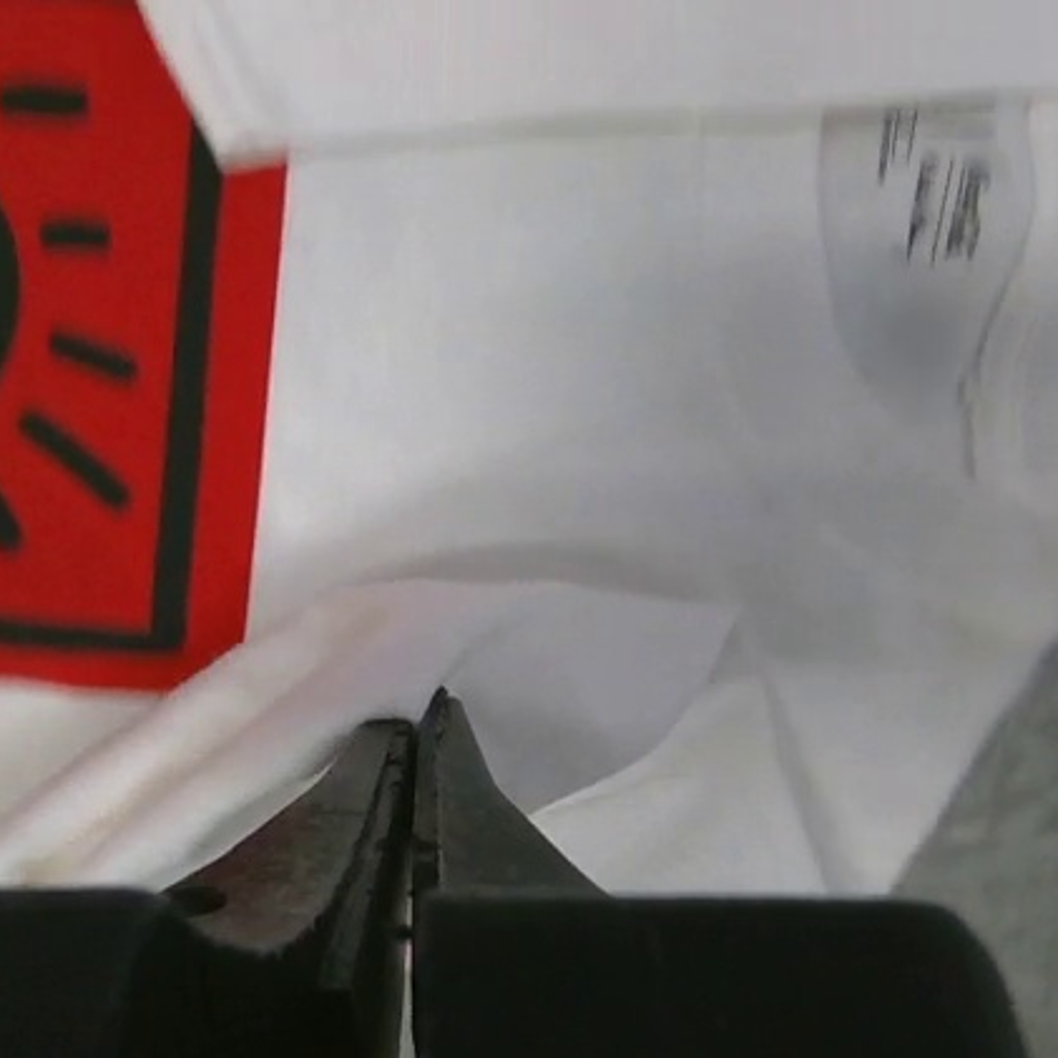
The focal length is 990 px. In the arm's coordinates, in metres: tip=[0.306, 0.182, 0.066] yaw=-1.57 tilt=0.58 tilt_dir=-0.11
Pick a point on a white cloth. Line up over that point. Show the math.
White cloth: at (320, 74)
Spot straight below the gripper: (414, 614)
Offset right in the picture ≈ -0.014 m
Offset up in the picture ≈ 0.099 m
Picture right, in the arm's axes = (cos(yaw), sin(yaw)) = (cos(-1.57), sin(-1.57)) = (0.001, -1.000)
Picture up, in the arm's axes = (-sin(yaw), cos(yaw)) = (1.000, 0.001)
Move = offset right · picture right + offset up · picture up = -0.014 · (0.001, -1.000) + 0.099 · (1.000, 0.001) = (0.099, 0.014) m
Target = tip + move = (0.306, 0.182) + (0.099, 0.014) = (0.405, 0.196) m
Length of the move = √(0.099² + 0.014²) = 0.100 m
Already lined up (within 0.02 m)? 0.100 ≥ 0.02, so no
